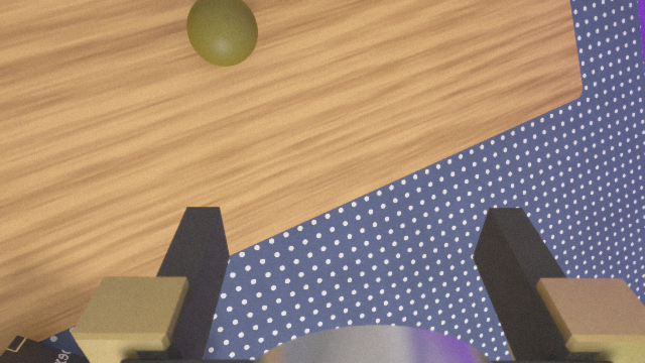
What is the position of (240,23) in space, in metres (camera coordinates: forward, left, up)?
(0.223, 0.048, 0.092)

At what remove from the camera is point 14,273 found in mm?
241

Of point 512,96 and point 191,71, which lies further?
point 512,96

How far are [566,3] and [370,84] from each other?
0.692 ft

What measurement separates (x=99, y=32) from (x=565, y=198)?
1.403 ft

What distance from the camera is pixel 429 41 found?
1.021 feet

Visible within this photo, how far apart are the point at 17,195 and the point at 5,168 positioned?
0.017 m

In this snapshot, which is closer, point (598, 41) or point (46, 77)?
point (46, 77)

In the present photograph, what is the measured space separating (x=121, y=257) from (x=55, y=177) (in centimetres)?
6.5

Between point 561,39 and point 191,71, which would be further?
point 561,39

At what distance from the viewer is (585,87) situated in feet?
1.233

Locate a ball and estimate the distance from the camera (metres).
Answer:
(222, 30), 0.220 metres

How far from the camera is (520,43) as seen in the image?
34.1 cm

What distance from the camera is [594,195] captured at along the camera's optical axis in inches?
15.85

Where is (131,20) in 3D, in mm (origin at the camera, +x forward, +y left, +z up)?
(241, 120, 101)

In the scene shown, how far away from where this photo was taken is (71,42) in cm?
23.2

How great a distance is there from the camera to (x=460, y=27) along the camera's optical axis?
0.318m

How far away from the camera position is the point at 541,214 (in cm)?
38.2
